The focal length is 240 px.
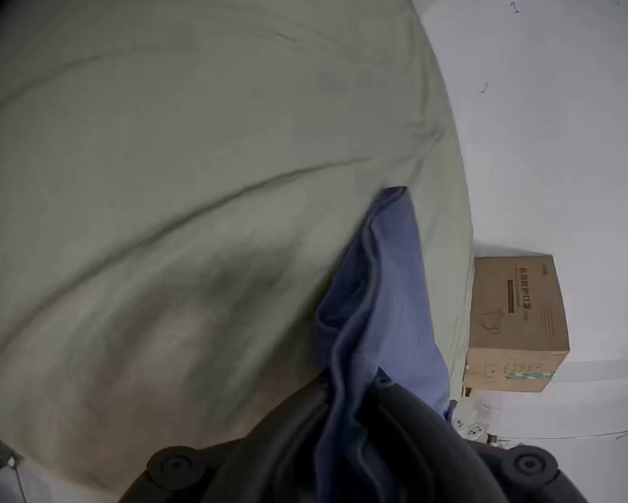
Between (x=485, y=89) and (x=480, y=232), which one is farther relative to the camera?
(x=480, y=232)

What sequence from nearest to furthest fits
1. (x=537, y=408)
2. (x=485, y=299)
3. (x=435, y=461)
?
(x=435, y=461) → (x=485, y=299) → (x=537, y=408)

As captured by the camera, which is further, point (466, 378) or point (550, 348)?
point (466, 378)

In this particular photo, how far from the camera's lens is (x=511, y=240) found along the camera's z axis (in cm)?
102.5

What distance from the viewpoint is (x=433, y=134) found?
36.1 centimetres

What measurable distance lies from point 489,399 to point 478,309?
2.622ft

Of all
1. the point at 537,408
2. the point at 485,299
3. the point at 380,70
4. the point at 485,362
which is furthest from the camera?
the point at 537,408

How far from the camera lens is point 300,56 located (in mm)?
109

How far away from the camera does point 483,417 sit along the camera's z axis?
1056mm

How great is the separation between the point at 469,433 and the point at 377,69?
1.205 m

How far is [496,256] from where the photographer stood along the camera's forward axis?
113.7 centimetres

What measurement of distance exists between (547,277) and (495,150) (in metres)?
0.715

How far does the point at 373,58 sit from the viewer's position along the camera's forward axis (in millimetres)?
179

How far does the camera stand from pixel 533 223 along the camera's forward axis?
0.888 metres

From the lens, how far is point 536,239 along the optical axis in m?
0.928

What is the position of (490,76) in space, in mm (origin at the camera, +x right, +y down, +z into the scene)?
(643, -707, 616)

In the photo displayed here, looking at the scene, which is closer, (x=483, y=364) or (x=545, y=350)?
(x=545, y=350)

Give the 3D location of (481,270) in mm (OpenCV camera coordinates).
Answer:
(919, 95, 1126)

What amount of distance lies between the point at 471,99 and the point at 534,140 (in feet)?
1.061

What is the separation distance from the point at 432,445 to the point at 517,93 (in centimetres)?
114.9

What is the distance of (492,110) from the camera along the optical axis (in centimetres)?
70.5

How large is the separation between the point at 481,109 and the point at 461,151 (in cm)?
22.0

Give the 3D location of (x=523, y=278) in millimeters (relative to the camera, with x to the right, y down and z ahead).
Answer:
(1073, 126, 940)
